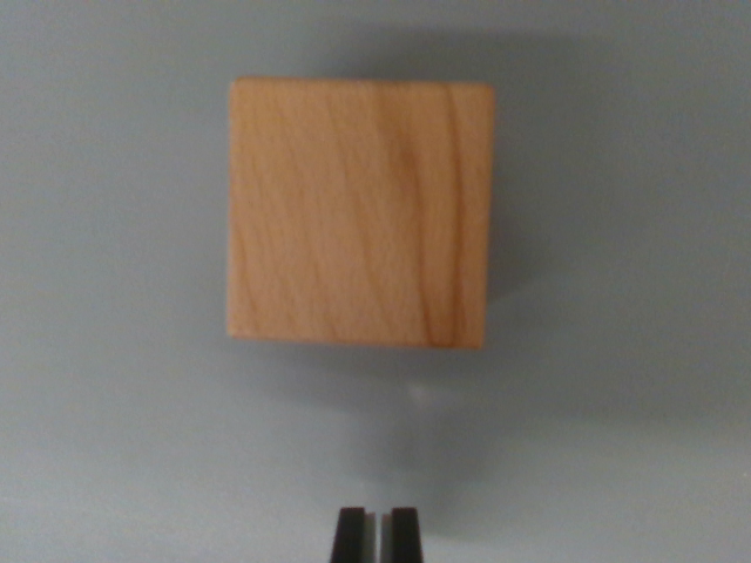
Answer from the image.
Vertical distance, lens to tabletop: 16.1 centimetres
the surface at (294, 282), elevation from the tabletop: 4.2 centimetres
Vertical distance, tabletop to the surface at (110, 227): 0.0 centimetres
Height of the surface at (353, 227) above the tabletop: 4.2 centimetres
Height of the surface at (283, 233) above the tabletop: 4.2 centimetres
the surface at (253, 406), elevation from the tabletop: 0.0 centimetres
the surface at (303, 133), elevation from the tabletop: 4.2 centimetres
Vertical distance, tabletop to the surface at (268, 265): 4.2 centimetres
